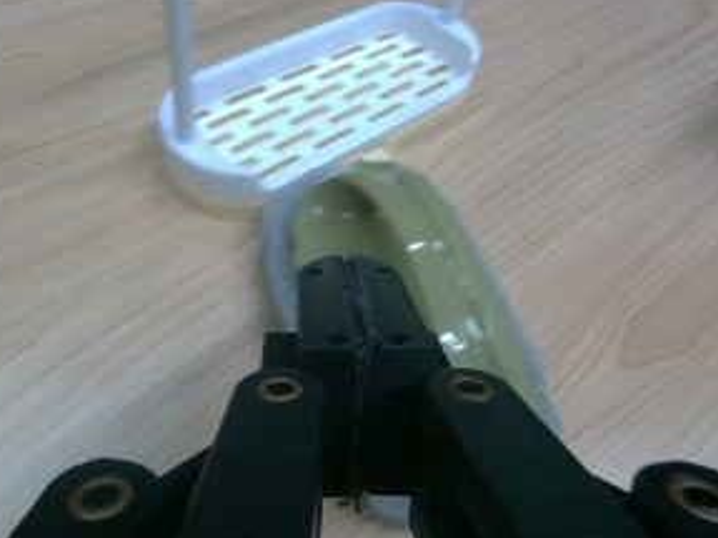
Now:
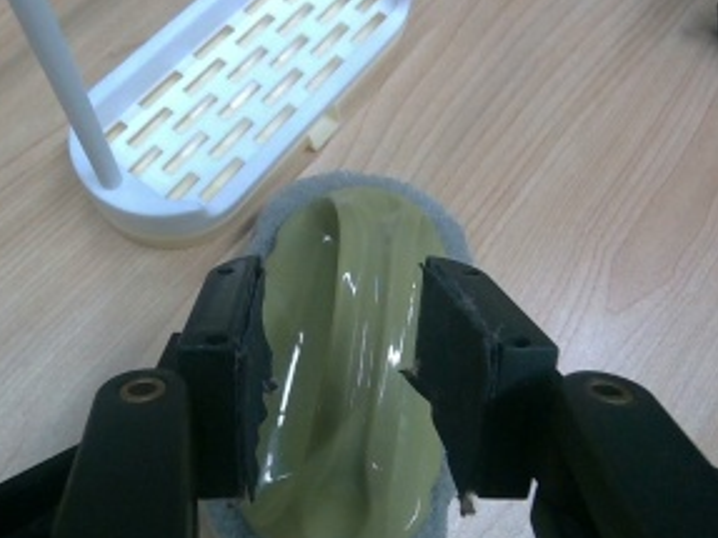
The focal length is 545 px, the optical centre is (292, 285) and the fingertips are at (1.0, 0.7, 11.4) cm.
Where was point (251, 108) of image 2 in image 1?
[318, 123]
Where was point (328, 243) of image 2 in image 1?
[351, 219]
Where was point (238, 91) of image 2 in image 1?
[311, 109]
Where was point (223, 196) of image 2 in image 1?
[276, 178]
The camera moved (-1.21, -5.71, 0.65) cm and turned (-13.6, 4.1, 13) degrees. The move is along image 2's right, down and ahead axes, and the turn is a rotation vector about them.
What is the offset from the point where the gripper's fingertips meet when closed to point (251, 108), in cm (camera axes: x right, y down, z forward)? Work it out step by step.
In image 1: (318, 123)
Lens distortion: small
Without the rotation = (318, 123) rotated by (13.6, -4.1, -13) degrees = (223, -28)
Parallax in y = -28 − 108 = -136 px
Pixels from centre = -28 − 285 = -313 px
Depth = (focal length × move down − pixels from centre × move ahead) ÷ parallax = (545 × (-5.71) − (-313) × 0.65) ÷ (-136) = (-3111.95 − (-203.45)) ÷ (-136) = -2908.5 ÷ (-136) = 21.4 cm
Right of the camera = (x − centre x) × depth ÷ focal length = (251 − 292) × 21.4 ÷ 545 = -1.6 cm
Down from the camera = (y − centre y) × depth ÷ focal length = (108 − 285) × 21.4 ÷ 545 = -7.0 cm
From the fingertips = (right, down, depth) − fingertips = (-1.6, -7.0, 21.4) − (1.0, 0.7, 11.4) = (-2.6, -7.7, 10.0) cm
Is that point where the fingertips would close? no
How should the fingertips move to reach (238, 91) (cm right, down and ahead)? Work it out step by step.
In image 1: (311, 109)
Lens distortion: small
Without the rotation = (311, 109) rotated by (13.6, -4.1, -13) degrees = (211, -44)
Parallax in y = -44 − 91 = -135 px
Pixels from centre = -44 − 285 = -329 px
Depth = (focal length × move down − pixels from centre × move ahead) ÷ parallax = (545 × (-5.71) − (-329) × 0.65) ÷ (-135) = (-3111.95 − (-213.85)) ÷ (-135) = -2898.1 ÷ (-135) = 21.5 cm
Right of the camera = (x − centre x) × depth ÷ focal length = (238 − 292) × 21.5 ÷ 545 = -2.1 cm
Down from the camera = (y − centre y) × depth ÷ focal length = (91 − 285) × 21.5 ÷ 545 = -7.7 cm
From the fingertips = (right, down, depth) − fingertips = (-2.1, -7.7, 21.5) − (1.0, 0.7, 11.4) = (-3.1, -8.4, 10.1) cm
Is that point where the fingertips would close? no
